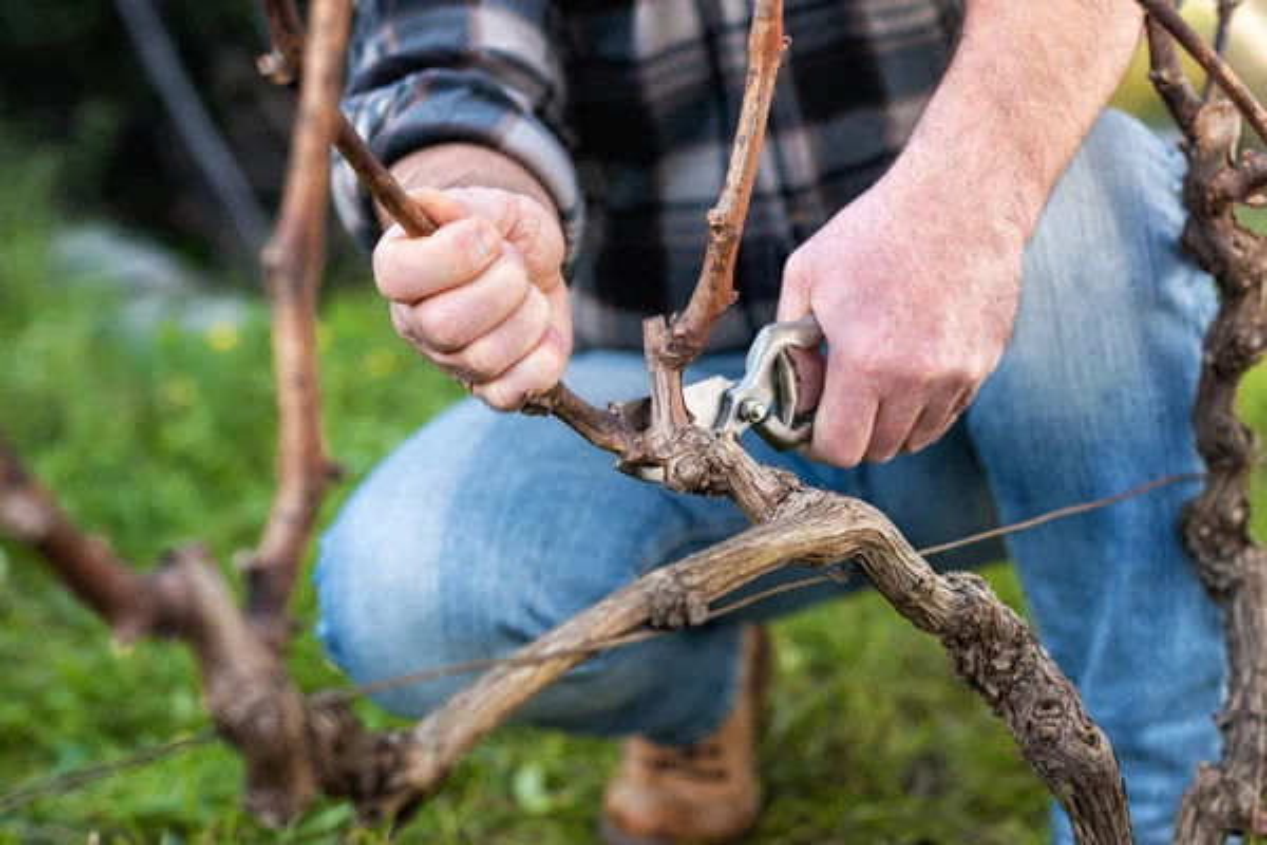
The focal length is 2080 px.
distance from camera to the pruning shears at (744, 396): 0.853 metres
